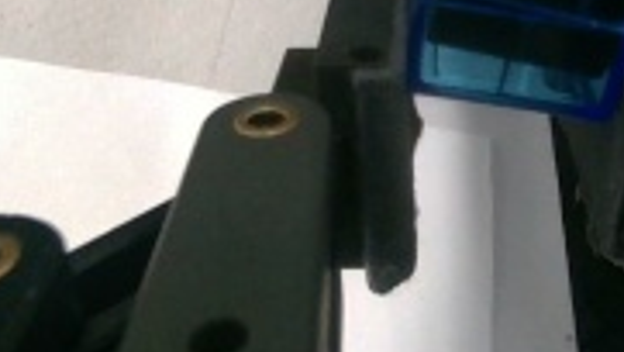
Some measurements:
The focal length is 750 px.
Prompt: What's the distance from my viewpoint to the spot at (x=443, y=74)?
Response: 9.8 cm

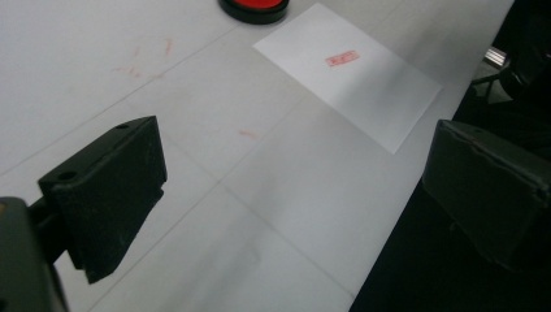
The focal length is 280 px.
Prompt: What's the distance from my viewpoint to the spot at (x=461, y=38)?
Response: 31.2 cm

